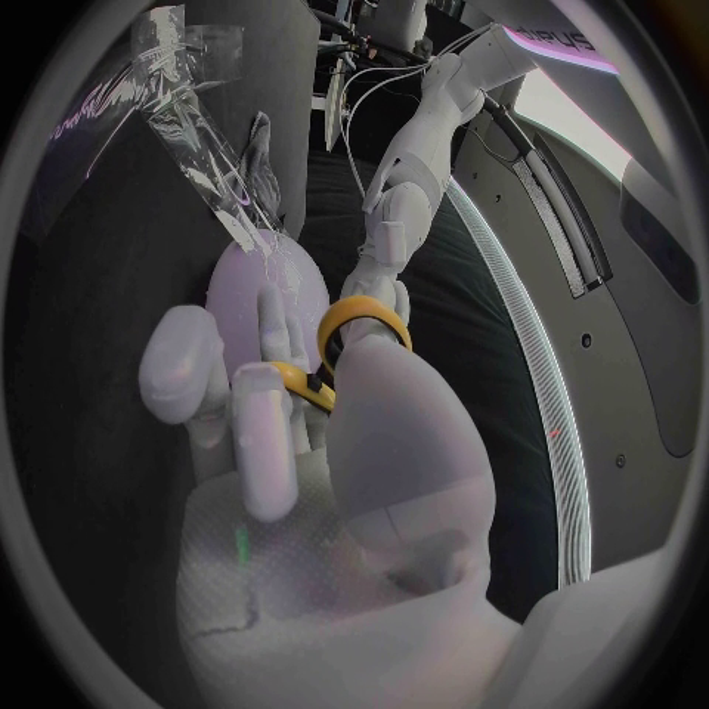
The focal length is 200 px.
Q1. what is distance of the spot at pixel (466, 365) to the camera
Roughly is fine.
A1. 103 cm

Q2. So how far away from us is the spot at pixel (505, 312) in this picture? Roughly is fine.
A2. 134 cm

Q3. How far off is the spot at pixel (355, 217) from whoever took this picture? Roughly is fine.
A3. 140 cm

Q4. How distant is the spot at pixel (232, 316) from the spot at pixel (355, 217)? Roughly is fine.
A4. 149 cm

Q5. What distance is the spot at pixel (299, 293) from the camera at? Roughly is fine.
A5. 19 cm

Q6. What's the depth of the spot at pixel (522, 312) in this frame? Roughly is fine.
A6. 120 cm

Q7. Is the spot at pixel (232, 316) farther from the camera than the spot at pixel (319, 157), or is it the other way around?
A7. the spot at pixel (319, 157)

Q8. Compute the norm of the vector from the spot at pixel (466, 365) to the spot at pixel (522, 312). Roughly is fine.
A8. 77 cm

